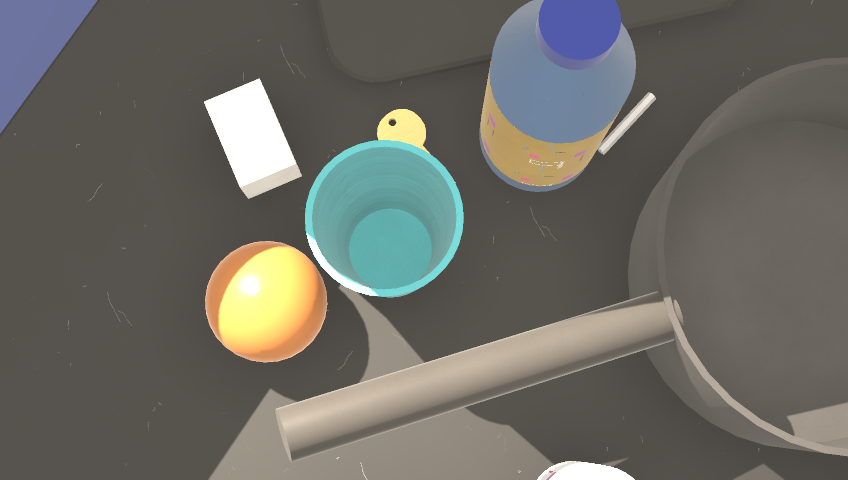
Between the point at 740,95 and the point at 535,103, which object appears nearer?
the point at 535,103

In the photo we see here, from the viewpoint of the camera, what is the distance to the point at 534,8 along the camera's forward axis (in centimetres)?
51.1

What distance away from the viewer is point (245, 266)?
0.59m

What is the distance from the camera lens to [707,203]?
0.64 meters

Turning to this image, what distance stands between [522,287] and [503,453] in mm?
81

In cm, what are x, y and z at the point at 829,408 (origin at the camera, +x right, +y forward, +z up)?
(19.5, 62.4, -8.1)

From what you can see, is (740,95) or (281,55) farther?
(281,55)

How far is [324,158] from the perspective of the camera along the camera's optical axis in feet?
2.12

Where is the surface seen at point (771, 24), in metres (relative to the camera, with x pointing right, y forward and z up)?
(0.176, 0.657, 0.109)

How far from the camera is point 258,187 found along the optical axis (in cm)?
63.0

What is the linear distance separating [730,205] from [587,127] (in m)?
0.15

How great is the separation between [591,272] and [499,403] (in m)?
0.08

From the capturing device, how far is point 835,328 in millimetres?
630

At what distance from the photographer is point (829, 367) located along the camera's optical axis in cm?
62.7

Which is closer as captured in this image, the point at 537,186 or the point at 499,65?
the point at 499,65

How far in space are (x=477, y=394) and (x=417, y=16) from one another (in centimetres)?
21.6

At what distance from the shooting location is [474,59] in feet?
2.12

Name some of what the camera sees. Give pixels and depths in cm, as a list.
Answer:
- ball [266, 301]: 58.0 cm
